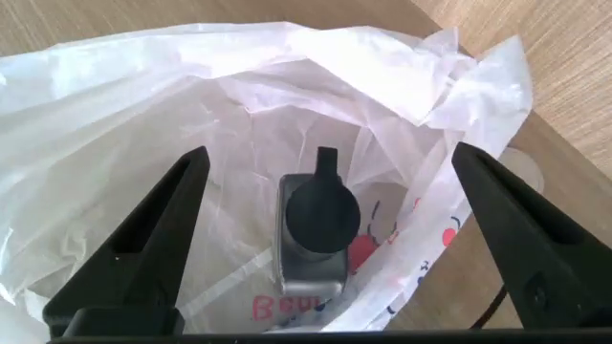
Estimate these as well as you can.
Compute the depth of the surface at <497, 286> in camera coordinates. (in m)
Relative to the camera, the surface at <497, 286> sits at a depth of 0.268m.
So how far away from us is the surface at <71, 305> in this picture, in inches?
The distance between the lens and the surface at <71, 305> is 2.5in.
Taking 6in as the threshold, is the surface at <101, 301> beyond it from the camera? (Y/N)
N.
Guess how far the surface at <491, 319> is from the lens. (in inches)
The z-distance from the camera to the surface at <491, 319> is 10.2in.
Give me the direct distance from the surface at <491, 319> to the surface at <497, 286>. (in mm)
The distance of the surface at <491, 319> from the surface at <497, 286> is about 29mm.
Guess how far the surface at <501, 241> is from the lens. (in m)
Looking through the camera, the surface at <501, 241> is about 0.093m away.
